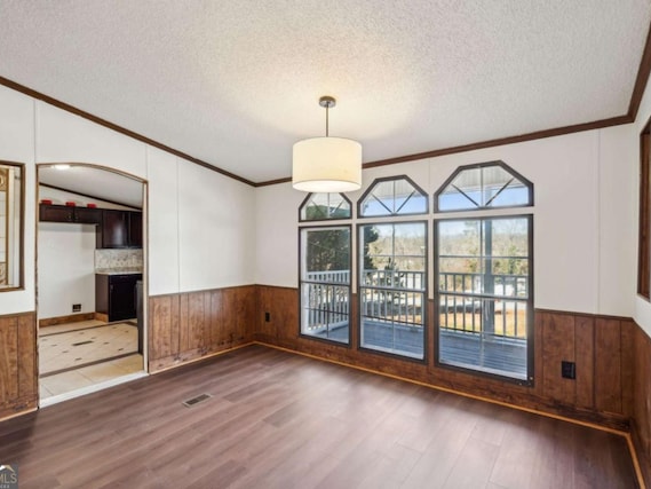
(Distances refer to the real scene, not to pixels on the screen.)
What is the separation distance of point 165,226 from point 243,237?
1300mm

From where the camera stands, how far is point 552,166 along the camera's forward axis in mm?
3186

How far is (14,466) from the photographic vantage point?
2.26 meters

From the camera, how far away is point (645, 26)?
1.97m

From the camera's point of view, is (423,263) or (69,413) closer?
(69,413)

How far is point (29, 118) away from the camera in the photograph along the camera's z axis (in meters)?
3.05

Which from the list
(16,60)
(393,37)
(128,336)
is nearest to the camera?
(393,37)

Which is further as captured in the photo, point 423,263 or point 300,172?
point 423,263

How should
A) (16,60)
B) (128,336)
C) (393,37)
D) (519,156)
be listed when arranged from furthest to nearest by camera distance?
1. (128,336)
2. (519,156)
3. (16,60)
4. (393,37)

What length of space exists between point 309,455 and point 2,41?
3.66 meters

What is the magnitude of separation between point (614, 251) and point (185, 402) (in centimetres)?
397

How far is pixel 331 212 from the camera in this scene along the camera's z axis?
4652 millimetres

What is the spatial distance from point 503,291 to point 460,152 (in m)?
1.45

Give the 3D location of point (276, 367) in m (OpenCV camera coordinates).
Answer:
(-0.61, 1.51, 4.29)

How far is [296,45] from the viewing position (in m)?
2.30

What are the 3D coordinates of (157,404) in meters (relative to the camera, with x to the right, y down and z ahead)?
(-1.59, 1.51, 3.23)

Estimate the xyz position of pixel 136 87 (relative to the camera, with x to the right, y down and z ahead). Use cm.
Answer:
(-162, -134, 293)

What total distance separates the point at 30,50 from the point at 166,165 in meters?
1.80

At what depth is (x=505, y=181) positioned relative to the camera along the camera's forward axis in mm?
3454

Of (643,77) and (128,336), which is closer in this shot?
(643,77)

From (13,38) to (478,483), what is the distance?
14.1ft

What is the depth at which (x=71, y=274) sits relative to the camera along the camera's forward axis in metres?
6.37

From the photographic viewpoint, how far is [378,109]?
304 cm
